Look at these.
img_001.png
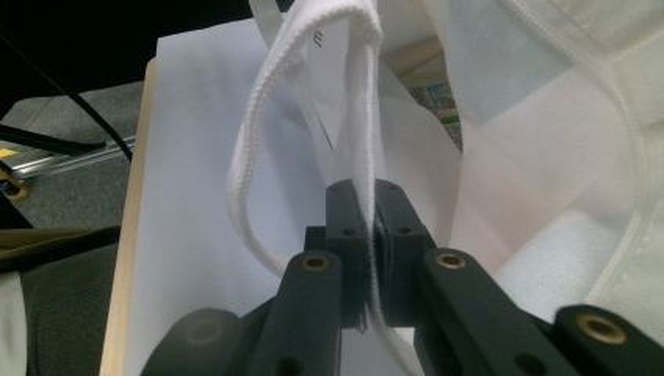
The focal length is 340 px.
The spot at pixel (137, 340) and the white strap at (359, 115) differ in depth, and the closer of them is the white strap at (359, 115).
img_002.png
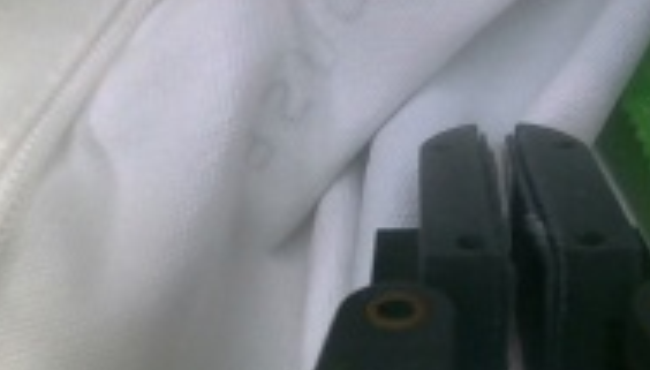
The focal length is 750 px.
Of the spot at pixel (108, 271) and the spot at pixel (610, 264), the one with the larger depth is the spot at pixel (108, 271).
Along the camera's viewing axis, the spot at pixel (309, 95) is 11 centimeters out.
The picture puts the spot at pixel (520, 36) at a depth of 11 centimeters.
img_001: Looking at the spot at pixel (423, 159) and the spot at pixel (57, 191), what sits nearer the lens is the spot at pixel (423, 159).
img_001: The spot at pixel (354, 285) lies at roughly 8 centimeters from the camera.
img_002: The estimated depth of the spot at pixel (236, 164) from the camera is 11 centimeters.
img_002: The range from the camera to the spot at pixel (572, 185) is 8 centimeters.
